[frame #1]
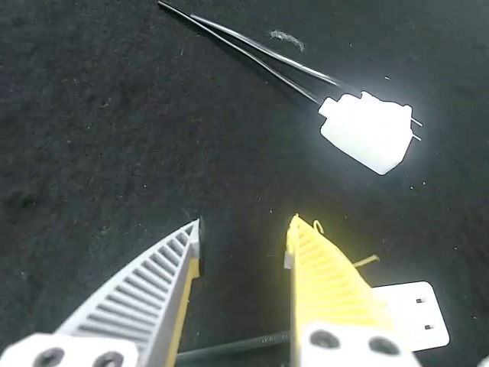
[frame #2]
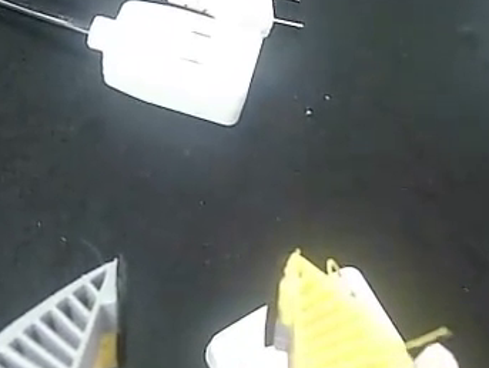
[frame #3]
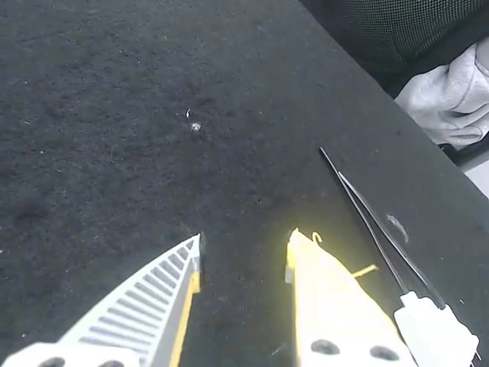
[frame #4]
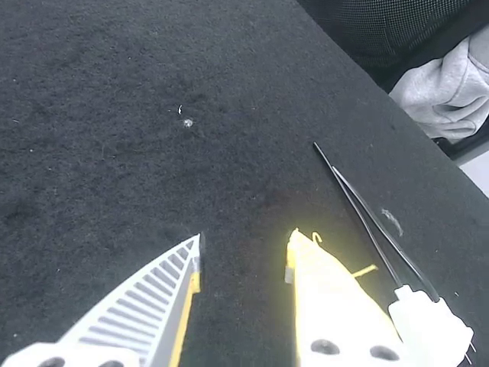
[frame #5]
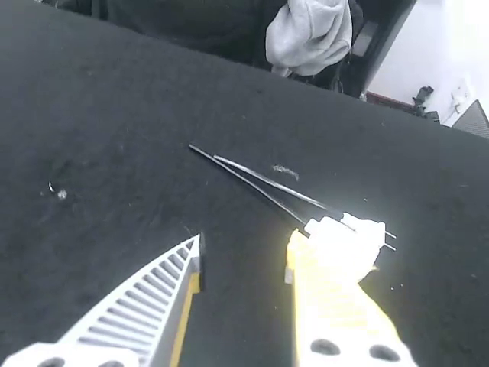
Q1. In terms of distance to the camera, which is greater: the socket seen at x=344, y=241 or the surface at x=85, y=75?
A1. The surface at x=85, y=75.

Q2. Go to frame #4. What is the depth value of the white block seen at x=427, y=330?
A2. 23 cm.

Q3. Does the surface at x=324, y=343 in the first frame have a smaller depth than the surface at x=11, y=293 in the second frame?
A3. Yes.

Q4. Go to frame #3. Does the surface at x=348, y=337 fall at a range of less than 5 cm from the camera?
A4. No.

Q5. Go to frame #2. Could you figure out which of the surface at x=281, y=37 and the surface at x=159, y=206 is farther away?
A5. The surface at x=281, y=37.

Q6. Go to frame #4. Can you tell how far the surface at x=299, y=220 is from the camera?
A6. 24 cm.

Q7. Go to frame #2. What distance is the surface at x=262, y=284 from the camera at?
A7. 20 cm.

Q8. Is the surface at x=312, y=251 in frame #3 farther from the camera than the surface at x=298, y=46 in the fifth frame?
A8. No.

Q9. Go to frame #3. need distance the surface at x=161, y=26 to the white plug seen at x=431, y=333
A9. 29 cm.

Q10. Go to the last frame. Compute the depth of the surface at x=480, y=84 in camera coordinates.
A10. 127 cm.

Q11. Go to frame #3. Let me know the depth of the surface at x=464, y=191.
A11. 36 cm.

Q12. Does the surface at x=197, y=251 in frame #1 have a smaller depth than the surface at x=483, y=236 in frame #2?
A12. Yes.

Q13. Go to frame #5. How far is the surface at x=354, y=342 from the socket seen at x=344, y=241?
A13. 19 cm.

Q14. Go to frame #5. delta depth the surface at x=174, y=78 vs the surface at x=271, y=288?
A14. 13 cm.

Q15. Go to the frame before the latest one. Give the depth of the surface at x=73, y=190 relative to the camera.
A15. 19 cm.

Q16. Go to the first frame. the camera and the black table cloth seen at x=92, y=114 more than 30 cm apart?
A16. No.

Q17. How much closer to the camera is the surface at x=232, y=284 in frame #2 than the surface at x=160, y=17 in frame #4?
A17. 8 cm.

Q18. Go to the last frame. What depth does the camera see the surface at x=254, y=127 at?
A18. 35 cm.

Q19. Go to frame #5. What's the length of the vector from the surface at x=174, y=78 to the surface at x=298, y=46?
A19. 28 cm.

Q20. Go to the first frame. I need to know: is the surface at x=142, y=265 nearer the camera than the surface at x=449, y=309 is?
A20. Yes.

